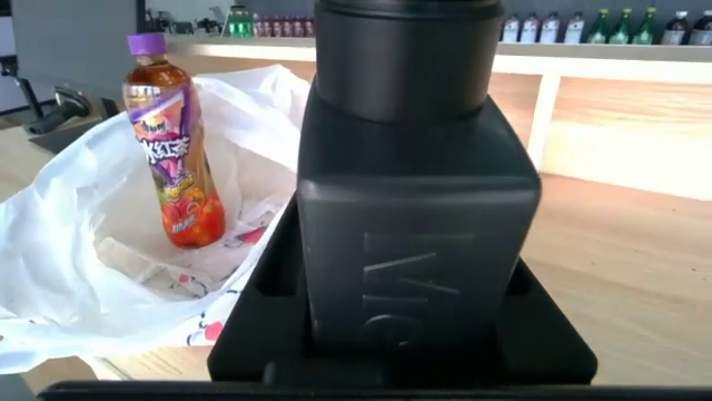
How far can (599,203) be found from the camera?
44.6 centimetres

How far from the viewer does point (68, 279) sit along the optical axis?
10.34 inches

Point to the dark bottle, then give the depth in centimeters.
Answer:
(414, 212), 5.1 centimeters

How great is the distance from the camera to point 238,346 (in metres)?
0.067

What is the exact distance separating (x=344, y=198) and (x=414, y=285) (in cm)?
2.1

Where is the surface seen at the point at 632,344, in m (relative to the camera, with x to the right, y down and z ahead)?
(0.213, 0.111, 0.271)

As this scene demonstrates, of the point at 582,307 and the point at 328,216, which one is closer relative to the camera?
the point at 328,216

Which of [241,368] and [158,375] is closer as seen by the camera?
[241,368]

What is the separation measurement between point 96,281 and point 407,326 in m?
0.290

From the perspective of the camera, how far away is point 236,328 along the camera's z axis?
7.0 centimetres

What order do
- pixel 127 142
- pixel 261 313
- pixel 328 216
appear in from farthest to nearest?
pixel 127 142 → pixel 261 313 → pixel 328 216

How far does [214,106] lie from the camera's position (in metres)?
0.390

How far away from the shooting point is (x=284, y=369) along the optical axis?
0.061 meters

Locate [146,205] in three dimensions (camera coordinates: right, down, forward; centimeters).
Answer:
(-22.8, 0.8, 40.3)

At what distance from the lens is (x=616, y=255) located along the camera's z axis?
1.190 ft

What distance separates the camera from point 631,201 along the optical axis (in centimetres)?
44.8

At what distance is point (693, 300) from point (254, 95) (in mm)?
461
